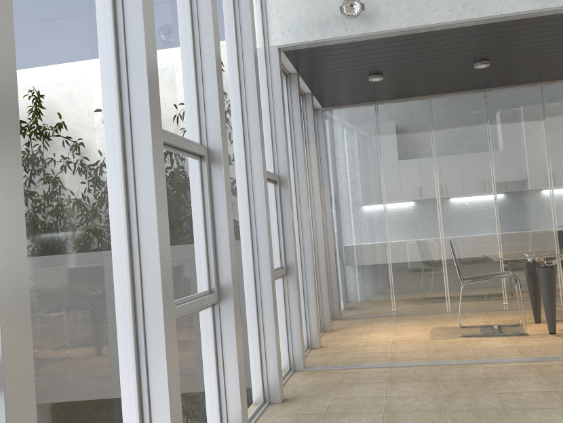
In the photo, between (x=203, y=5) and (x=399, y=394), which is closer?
(x=203, y=5)

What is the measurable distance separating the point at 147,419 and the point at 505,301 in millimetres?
5888

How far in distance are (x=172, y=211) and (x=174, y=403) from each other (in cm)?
86

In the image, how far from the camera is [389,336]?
6.14 metres

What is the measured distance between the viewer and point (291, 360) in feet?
16.2

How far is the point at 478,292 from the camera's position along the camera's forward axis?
7278mm

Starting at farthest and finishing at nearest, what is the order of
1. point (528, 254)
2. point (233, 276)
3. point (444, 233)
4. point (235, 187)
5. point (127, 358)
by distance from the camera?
point (444, 233) > point (528, 254) > point (235, 187) > point (233, 276) > point (127, 358)

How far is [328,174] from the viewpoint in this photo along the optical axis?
7763 millimetres

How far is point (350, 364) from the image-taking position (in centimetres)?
495

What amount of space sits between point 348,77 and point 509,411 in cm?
383

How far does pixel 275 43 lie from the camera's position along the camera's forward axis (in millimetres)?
5034

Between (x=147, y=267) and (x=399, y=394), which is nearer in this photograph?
(x=147, y=267)

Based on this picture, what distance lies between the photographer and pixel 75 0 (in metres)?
2.06

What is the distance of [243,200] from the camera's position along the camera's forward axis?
3.96 meters

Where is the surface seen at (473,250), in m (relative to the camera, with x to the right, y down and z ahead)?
(2.34, 0.48, 7.31)

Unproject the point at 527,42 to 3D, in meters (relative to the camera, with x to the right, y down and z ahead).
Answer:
(2.25, -1.55, 5.45)

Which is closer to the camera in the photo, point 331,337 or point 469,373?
point 469,373

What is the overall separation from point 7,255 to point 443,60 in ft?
17.1

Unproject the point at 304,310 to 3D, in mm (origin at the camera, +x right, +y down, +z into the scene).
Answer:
(220, 957, 5820)

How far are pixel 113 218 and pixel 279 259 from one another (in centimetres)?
282

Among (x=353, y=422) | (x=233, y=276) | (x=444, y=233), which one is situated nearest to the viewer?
(x=233, y=276)

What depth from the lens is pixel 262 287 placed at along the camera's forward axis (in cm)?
407

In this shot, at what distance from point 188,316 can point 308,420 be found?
124 cm
